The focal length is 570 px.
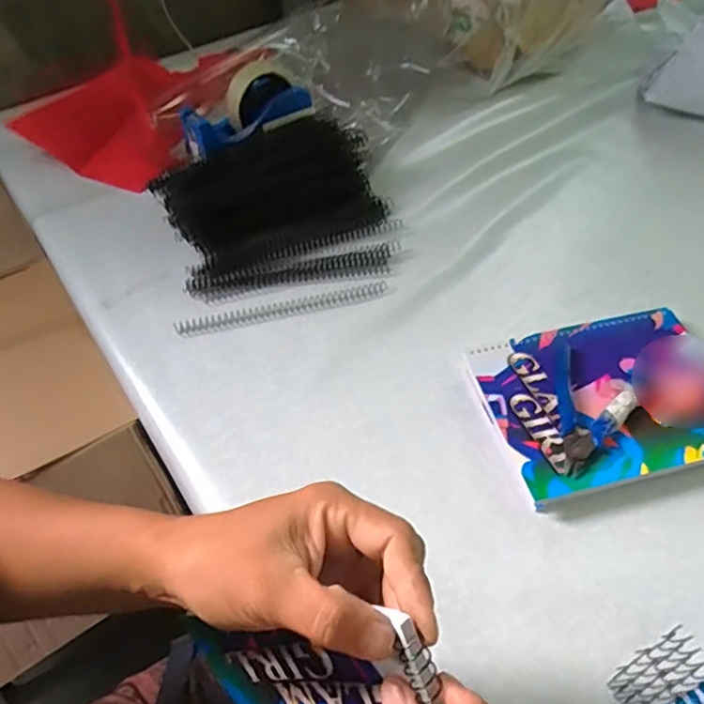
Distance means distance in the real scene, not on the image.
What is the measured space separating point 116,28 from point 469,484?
0.722 m

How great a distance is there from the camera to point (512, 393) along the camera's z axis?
1.523 feet

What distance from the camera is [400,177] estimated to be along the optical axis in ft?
2.264

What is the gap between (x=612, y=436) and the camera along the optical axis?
0.432 meters

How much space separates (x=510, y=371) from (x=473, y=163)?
0.335m

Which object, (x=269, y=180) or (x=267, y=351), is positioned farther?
(x=269, y=180)

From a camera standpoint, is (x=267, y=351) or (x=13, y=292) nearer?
(x=267, y=351)

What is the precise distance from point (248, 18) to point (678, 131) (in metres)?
0.801

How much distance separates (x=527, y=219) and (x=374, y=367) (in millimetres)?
253

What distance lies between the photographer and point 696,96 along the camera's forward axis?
71.8cm

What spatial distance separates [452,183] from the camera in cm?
68.5

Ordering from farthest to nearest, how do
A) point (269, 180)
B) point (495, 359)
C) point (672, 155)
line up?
point (672, 155)
point (269, 180)
point (495, 359)

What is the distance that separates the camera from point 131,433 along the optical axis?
0.627 m

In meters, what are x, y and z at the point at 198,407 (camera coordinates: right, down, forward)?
(-0.135, 0.049, 0.497)

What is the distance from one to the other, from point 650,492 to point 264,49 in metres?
0.753

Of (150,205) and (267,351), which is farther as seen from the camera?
(150,205)

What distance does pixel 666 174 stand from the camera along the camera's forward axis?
2.284 ft

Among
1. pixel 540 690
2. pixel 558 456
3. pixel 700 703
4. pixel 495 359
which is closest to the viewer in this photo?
pixel 700 703

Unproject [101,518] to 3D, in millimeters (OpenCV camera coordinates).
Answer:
(-124, 83, 282)

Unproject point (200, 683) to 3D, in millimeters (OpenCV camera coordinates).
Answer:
(-123, 270, 461)

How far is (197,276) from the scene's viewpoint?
58.3 centimetres

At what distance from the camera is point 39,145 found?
72.5 cm

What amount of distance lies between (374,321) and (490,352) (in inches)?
4.56
